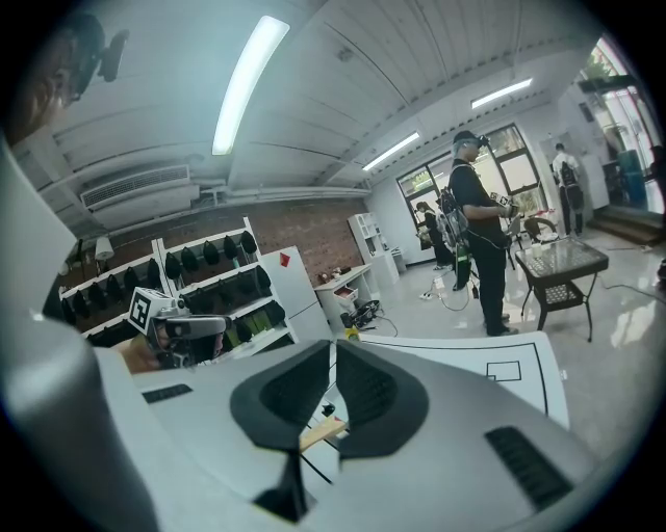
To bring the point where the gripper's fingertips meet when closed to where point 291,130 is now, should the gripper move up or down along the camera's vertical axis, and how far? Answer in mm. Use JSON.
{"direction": "up", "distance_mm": 1775}

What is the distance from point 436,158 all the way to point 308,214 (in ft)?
11.49

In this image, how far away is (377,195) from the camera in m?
4.28

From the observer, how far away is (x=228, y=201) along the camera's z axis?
1.89 meters

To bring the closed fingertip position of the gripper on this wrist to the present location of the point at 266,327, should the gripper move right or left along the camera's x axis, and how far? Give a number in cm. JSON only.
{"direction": "left", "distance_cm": 82.2}

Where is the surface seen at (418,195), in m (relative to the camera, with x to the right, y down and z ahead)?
(2.280, -1.853, 3.725)

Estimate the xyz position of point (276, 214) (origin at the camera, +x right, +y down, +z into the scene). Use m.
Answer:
(-1.033, -0.903, 2.659)

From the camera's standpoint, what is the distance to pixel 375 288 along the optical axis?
3122 millimetres

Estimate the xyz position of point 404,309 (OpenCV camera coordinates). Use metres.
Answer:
(1.076, 0.680, 2.238)

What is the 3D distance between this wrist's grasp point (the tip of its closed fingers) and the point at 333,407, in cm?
35.8

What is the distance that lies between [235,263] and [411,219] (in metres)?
4.12

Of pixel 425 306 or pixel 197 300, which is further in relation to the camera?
pixel 425 306

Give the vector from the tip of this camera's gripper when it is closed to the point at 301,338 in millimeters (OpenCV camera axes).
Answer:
(-406, 882, 1760)

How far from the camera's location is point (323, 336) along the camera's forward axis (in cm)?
208.9

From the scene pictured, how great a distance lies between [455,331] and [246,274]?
231.1cm

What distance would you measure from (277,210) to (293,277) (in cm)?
146.8

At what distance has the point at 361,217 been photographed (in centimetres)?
374.0

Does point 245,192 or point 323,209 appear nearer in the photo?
point 245,192

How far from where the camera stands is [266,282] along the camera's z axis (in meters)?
1.65

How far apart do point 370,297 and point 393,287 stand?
0.67 meters

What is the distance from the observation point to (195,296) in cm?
117.4

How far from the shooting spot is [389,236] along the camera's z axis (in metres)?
4.38

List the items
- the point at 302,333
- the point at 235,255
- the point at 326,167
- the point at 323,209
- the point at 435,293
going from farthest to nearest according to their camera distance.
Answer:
the point at 323,209 > the point at 326,167 > the point at 435,293 > the point at 302,333 > the point at 235,255

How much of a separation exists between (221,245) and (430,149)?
4.62 m

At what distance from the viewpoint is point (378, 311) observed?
8.287 ft

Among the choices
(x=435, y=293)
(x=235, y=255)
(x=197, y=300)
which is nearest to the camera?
(x=197, y=300)
